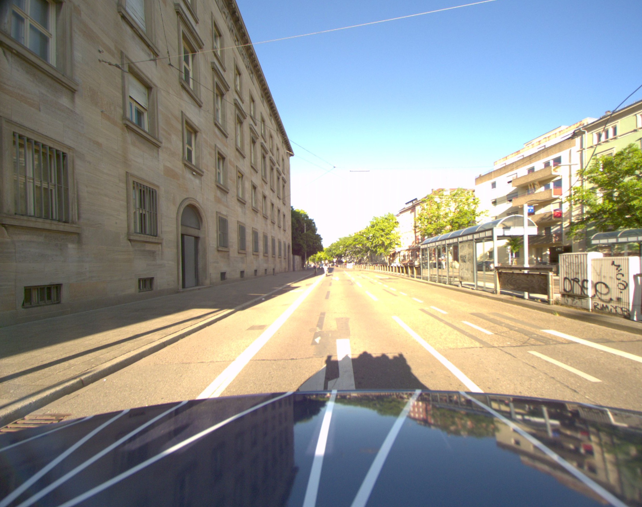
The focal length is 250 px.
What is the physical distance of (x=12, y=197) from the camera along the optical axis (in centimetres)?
644

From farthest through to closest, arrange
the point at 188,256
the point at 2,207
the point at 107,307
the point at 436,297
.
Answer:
the point at 188,256
the point at 436,297
the point at 107,307
the point at 2,207

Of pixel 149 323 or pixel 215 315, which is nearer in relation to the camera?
pixel 149 323

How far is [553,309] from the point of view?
6.49 meters

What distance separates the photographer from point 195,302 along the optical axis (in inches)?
405

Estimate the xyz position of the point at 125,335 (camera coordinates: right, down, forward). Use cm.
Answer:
(-444, 188, 584)

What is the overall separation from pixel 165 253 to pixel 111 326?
5.23 meters

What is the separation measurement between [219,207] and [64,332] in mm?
11476

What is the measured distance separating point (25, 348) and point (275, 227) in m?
26.5

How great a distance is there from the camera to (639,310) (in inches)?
186

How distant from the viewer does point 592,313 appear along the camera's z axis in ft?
18.2

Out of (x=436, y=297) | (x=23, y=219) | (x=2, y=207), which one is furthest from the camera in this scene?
(x=436, y=297)

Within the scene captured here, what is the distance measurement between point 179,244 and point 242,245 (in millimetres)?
7714

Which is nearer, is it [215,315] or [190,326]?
[190,326]

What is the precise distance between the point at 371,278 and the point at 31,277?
19891 mm

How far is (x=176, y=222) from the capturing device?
1204 cm

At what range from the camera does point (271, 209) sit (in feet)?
96.1

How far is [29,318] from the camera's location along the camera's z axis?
6342mm

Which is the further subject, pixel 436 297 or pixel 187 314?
pixel 436 297

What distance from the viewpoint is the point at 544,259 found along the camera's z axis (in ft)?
100

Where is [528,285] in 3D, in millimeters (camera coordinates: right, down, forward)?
(6558, 1004, 7428)

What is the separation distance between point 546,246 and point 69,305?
42973 mm

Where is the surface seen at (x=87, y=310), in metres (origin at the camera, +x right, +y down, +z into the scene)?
(-6.92, 1.71, 7.72)
